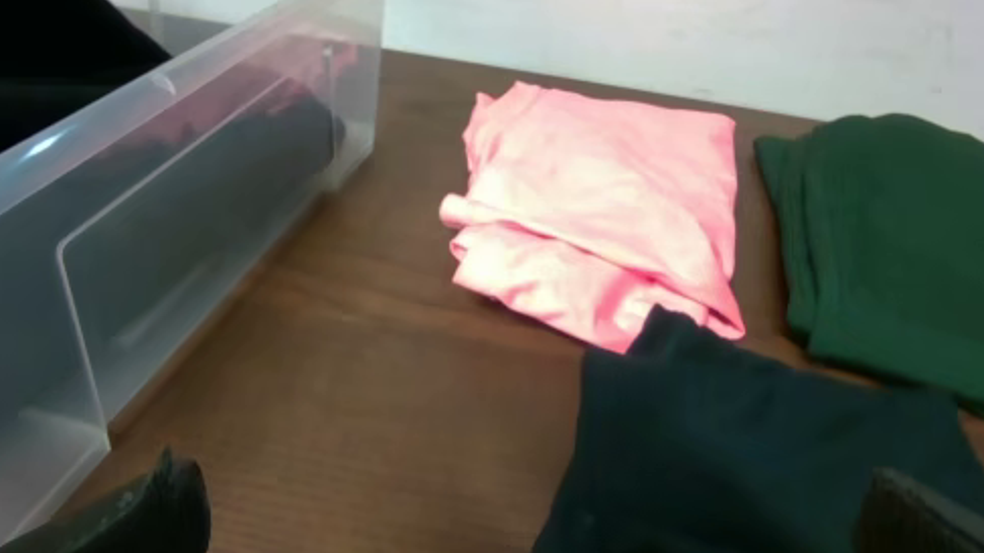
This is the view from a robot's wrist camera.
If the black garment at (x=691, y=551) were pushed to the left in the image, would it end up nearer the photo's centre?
yes
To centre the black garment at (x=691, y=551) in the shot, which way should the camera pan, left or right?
right
